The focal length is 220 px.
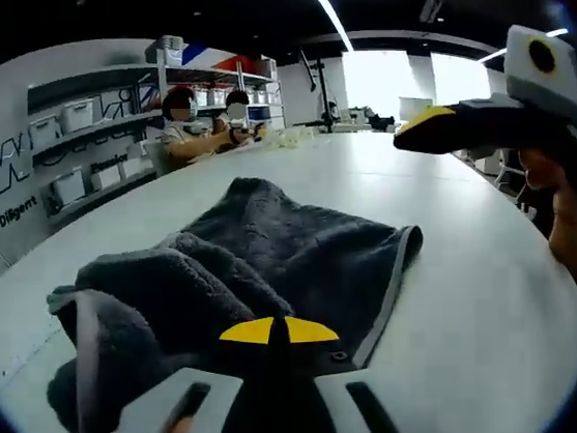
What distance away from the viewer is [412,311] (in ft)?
0.416

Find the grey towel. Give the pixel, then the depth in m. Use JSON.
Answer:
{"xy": [304, 248], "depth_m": 0.218}

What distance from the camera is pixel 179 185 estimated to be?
60.6cm

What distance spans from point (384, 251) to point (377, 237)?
0.028 meters

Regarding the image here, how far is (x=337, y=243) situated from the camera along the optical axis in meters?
0.210

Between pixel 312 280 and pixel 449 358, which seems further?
pixel 312 280

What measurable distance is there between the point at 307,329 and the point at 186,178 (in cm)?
72.1

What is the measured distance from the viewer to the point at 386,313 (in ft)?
0.430

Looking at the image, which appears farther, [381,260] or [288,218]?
[288,218]

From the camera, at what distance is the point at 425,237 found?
20.5 centimetres

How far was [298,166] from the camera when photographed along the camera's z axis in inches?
23.22

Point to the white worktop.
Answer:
(500,310)

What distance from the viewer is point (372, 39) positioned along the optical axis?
132.47 inches

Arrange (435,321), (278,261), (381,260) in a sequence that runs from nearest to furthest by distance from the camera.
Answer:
(435,321) → (381,260) → (278,261)

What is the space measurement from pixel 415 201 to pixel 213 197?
1.223 ft

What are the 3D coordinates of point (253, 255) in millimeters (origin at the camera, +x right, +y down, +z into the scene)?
(-36, 40, 221)

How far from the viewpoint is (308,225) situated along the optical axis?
0.266 meters

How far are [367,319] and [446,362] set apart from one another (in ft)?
0.219

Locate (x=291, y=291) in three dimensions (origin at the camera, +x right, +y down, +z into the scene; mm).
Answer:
(2, 61, 171)
